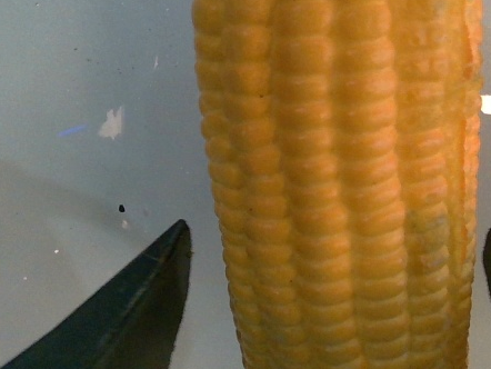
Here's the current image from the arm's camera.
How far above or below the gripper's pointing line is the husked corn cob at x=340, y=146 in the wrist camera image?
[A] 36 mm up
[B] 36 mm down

[A]

